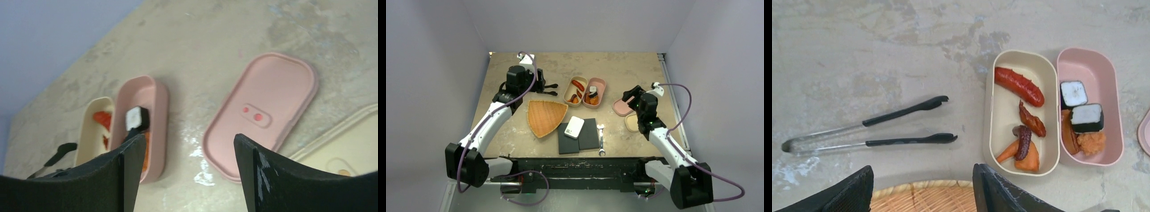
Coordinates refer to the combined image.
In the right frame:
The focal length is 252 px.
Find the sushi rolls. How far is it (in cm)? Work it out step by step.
Location: (1073, 93)
Edge pixels: (1072, 80), (1075, 106)
Apparent span = sqrt((1075 - 1072)^2 + (106 - 80)^2) = 26 px
True span: about 4.1 cm
Depth = focal length * true span / apparent span = 252 * 4.1 / 26 = 39.7 cm
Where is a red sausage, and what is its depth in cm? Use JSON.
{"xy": [1019, 85], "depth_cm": 38.4}
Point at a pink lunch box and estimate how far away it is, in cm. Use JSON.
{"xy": [1098, 71], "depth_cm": 42.1}
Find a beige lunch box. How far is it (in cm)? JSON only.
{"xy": [1005, 115], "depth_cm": 39.3}
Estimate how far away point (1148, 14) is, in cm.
50.1
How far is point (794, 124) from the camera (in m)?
0.35
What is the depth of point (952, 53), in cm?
41.8
